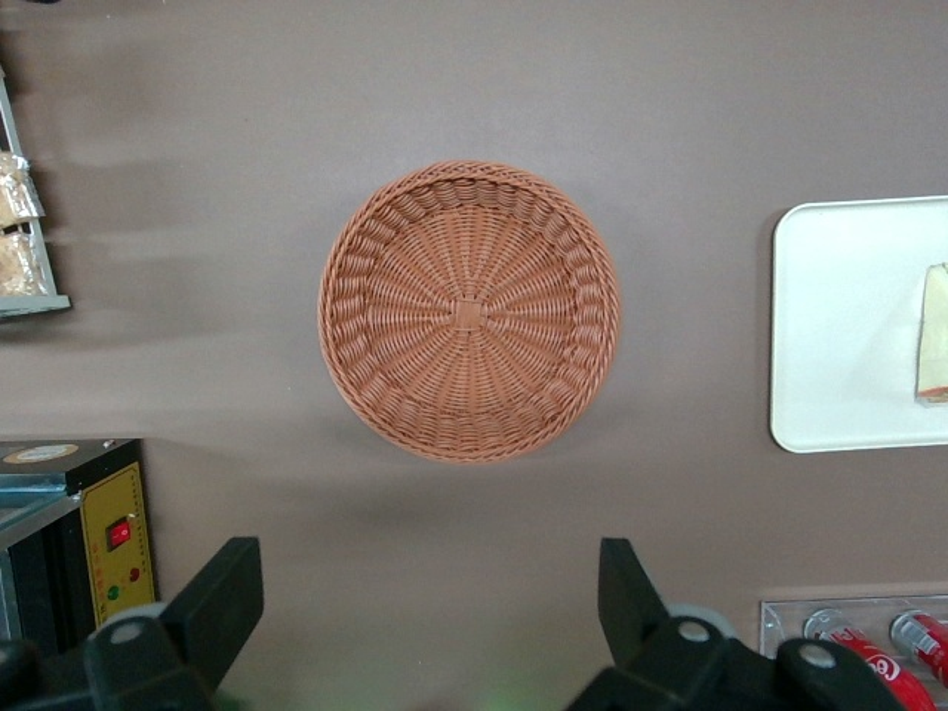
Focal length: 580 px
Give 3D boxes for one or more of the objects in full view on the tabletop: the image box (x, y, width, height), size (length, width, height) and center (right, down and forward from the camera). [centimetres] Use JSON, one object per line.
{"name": "round wicker basket", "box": [318, 161, 301, 301], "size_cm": [28.4, 28.4, 6.1], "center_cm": [-0.6, -4.0, 58.4]}

